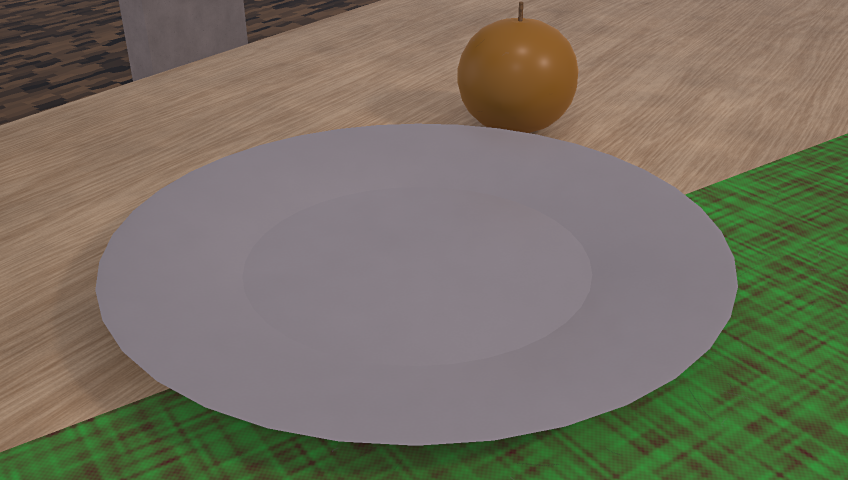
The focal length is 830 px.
<question>How far is the surface at <359, 189> away from the plate at pixel <416, 284> (centimetres)? Roughly is fine. Tell me briefly.</question>
<answer>Straight line: 9 centimeters.</answer>
<question>I need to know which of the plate at pixel <416, 284> and the surface at <372, 146> is farther from the camera. Answer in a sentence.</question>
<answer>That would be the surface at <372, 146>.</answer>
<question>Does the camera see the surface at <110, 254> from a shorter distance than the surface at <323, 154>? Answer yes or no.</question>
<answer>Yes</answer>
<question>Depth of the surface at <234, 363> from the viewer (centimetres)? Roughly is fine. Tell me briefly.</question>
<answer>Estimated at 27 centimeters.</answer>
<question>what's the real distance the surface at <683, 291> to the surface at <372, 146>
Give it in centimetres. Roughly is fine. Tell me briefly.</question>
<answer>Around 19 centimeters.</answer>
<question>Taking depth into account, what's the distance between the surface at <323, 154> and the surface at <110, 254> (centimetres)? Roughly is fine. Tell me briefly.</question>
<answer>13 centimeters or so.</answer>
<question>hey which is further back, the surface at <359, 189> or the surface at <683, 291>
Answer in a sentence.</question>
<answer>The surface at <359, 189> is further.</answer>
